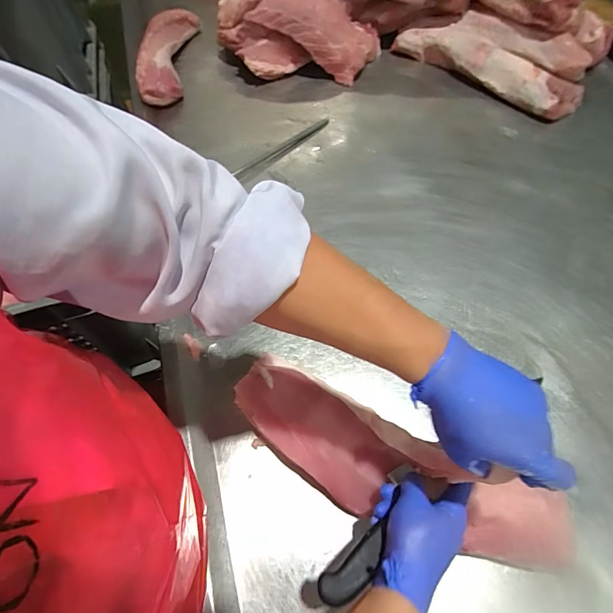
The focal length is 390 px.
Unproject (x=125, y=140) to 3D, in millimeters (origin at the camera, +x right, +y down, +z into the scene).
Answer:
(-109, -100, 232)

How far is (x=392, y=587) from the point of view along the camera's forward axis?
31.9 cm

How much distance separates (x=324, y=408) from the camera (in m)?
0.491

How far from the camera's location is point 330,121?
0.895 m

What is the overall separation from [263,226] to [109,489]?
0.200 m

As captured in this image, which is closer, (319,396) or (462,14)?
(319,396)

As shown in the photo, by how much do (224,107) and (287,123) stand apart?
0.183 metres

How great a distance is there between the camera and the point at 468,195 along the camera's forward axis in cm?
76.2

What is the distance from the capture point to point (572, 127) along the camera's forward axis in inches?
34.47

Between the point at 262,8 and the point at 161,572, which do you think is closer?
the point at 161,572

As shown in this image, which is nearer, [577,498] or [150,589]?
[150,589]

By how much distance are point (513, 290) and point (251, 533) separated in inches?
21.50

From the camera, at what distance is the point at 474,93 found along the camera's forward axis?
0.963 metres

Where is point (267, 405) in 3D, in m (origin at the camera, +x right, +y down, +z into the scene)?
(-0.052, 0.130, 0.510)

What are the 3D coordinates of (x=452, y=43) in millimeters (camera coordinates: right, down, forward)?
(371, -666, 978)

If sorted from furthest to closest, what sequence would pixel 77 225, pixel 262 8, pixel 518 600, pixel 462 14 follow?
1. pixel 462 14
2. pixel 262 8
3. pixel 518 600
4. pixel 77 225

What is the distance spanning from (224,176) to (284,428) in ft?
1.078

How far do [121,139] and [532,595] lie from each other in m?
0.596

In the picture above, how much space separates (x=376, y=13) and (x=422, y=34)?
13.8 centimetres

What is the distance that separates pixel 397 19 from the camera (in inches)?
41.09

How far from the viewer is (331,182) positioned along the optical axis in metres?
0.786

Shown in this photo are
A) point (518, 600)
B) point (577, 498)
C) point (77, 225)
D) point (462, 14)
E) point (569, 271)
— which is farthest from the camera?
point (462, 14)

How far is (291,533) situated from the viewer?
1.573 ft
